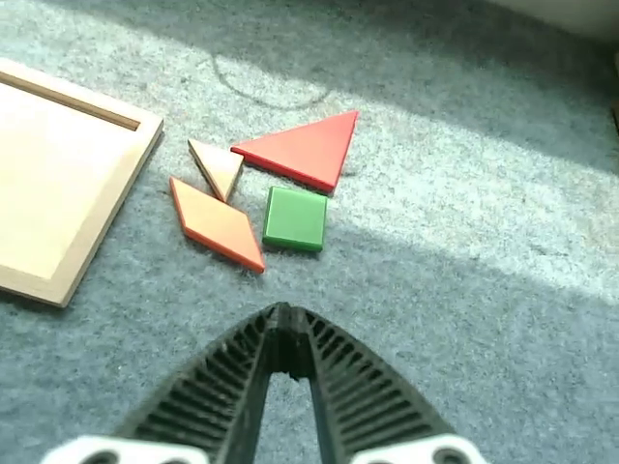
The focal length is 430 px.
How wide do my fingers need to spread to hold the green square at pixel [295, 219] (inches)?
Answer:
Approximately 1.4 inches
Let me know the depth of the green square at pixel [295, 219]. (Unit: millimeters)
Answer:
Approximately 256 millimeters
